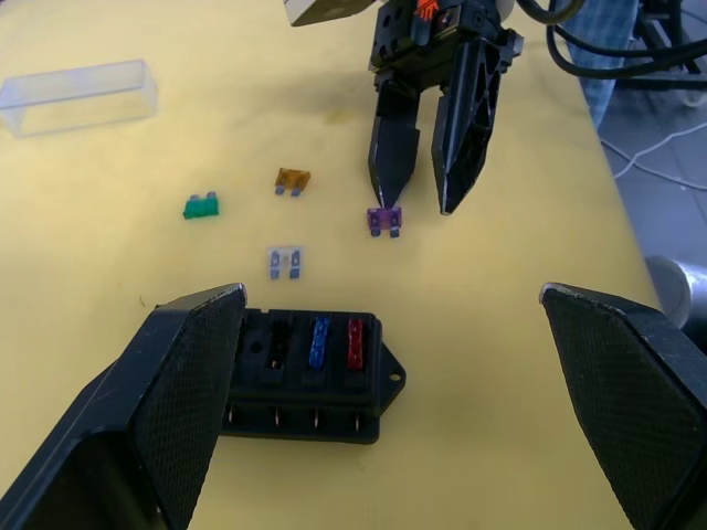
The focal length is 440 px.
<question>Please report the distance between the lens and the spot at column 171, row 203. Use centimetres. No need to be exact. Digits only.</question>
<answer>26</answer>
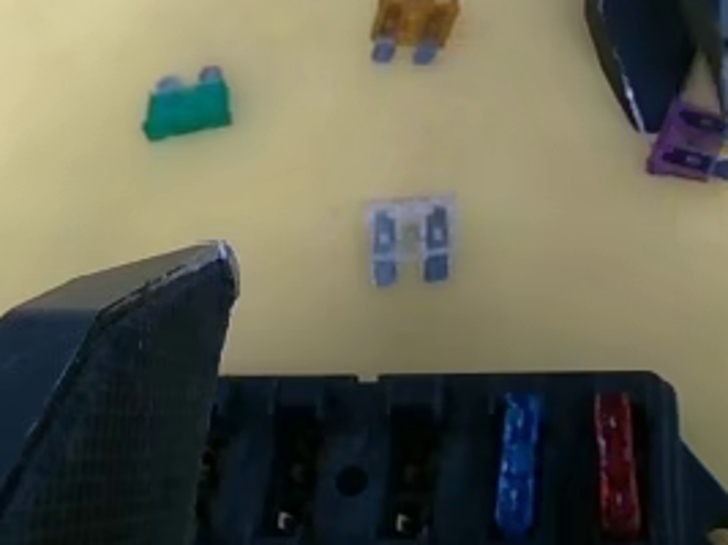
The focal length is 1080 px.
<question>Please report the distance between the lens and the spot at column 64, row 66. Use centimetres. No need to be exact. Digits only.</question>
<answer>27</answer>
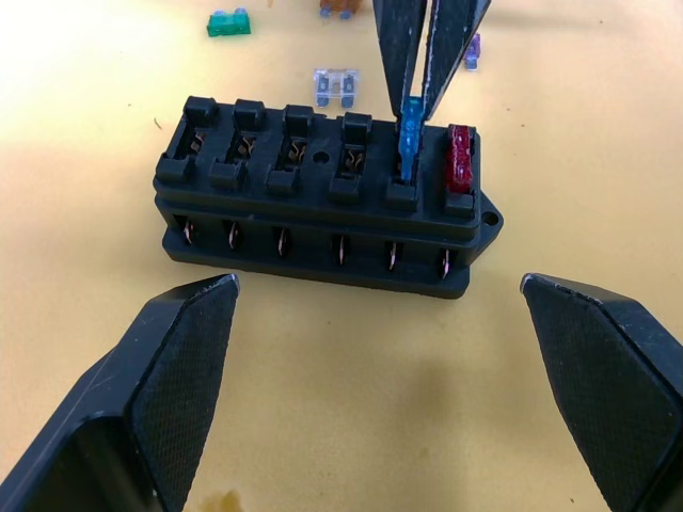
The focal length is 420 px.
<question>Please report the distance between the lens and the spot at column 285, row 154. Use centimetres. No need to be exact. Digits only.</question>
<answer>12</answer>
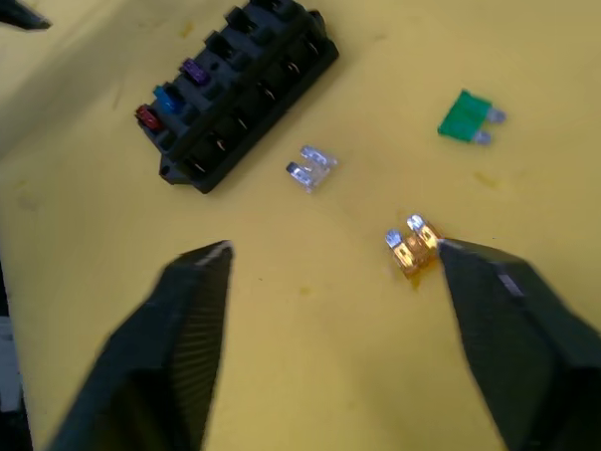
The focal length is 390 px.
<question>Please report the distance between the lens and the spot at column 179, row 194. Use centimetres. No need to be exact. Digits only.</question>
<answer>20</answer>
